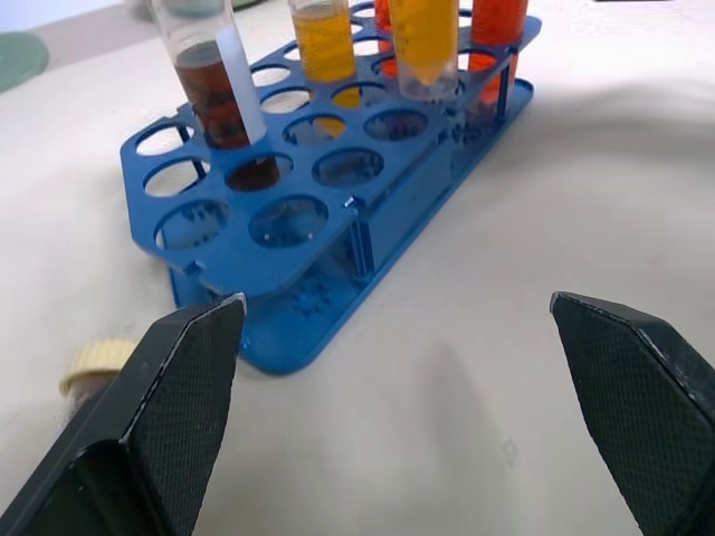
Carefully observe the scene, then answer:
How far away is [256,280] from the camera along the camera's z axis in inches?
5.22

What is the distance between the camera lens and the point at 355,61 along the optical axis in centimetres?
24.0

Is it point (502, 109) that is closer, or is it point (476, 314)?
point (476, 314)

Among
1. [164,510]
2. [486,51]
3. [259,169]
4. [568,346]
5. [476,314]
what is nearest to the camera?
[164,510]

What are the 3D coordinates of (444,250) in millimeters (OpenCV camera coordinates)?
(39, -8, 196)

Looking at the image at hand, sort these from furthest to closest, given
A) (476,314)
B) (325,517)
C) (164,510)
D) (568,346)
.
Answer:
(476,314) → (325,517) → (568,346) → (164,510)

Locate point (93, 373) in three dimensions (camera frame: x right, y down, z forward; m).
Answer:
(-0.079, 0.032, 0.132)

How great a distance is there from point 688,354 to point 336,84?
0.201m

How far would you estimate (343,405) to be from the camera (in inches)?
5.92

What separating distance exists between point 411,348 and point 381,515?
57 millimetres

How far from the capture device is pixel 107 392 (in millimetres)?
62

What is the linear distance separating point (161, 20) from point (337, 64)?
94 mm

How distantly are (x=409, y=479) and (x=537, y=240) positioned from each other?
11.6 cm

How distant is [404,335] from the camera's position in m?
0.168

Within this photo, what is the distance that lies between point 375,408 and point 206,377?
82 mm

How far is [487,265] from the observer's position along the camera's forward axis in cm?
18.7

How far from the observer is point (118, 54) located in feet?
1.412

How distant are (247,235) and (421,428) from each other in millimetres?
85

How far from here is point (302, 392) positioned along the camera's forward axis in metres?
0.156

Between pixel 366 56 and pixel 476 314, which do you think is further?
pixel 366 56

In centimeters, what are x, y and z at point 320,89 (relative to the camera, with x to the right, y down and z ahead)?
(-1.8, -9.1, 22.3)

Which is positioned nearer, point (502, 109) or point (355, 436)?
point (355, 436)

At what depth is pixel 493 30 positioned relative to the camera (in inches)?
9.04
